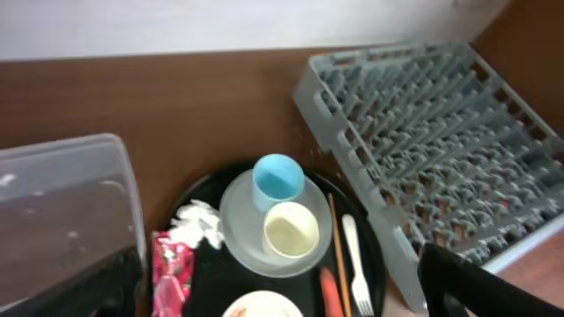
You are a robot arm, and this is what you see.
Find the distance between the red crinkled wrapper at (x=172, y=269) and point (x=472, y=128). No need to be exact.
Roughly 74 cm in a straight line.
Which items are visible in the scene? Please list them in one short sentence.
The scene contains a grey rack, a clear bin, a blue cup, a cream cup, a grey plate, a white fork, a thin brown stick, a crumpled white item and a red wrapper on a black tray.
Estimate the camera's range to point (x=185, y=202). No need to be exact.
Maybe 45 cm.
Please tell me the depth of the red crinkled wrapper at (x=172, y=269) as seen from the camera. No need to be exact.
Approximately 39 cm.
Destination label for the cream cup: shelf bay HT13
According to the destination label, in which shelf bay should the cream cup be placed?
Shelf bay HT13
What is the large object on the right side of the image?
It is a grey rack or basket with an open grid of slots.
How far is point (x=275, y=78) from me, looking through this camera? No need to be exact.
Around 66 cm.
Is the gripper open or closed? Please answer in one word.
Open
